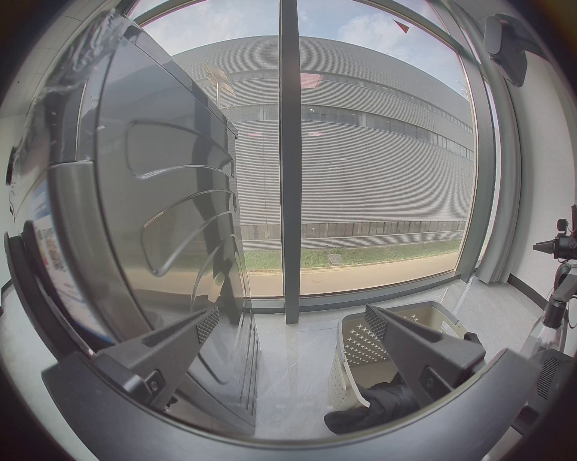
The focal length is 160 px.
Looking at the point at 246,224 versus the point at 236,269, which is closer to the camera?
the point at 236,269

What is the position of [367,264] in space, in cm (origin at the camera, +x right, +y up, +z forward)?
(46.4, -20.3, 84.0)

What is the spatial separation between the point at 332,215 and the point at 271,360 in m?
0.70

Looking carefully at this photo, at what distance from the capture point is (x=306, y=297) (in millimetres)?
866

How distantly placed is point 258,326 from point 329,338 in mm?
357

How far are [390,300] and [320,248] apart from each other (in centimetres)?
60.3

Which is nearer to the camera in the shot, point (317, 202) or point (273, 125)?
point (273, 125)

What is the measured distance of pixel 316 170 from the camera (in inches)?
26.08

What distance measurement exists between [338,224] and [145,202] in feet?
2.45

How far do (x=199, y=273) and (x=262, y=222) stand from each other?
532 mm

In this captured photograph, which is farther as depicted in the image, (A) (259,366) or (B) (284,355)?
(B) (284,355)

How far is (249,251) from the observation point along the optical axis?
752 mm

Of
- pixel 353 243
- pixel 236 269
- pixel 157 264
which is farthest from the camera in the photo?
pixel 353 243

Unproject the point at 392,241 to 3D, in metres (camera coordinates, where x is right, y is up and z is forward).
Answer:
(0.612, -0.068, 0.807)

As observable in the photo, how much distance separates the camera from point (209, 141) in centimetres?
21.0

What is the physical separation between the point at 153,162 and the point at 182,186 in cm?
5.0

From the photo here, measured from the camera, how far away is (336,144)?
2.059 ft

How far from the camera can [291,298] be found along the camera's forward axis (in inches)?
26.65

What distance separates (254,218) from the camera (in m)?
0.70

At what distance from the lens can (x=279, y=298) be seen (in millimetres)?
848

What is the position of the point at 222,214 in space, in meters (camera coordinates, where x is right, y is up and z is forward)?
(-0.124, 0.031, 0.283)

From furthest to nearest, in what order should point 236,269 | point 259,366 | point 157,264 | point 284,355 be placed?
point 284,355 > point 259,366 > point 236,269 > point 157,264

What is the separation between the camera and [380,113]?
1.906ft
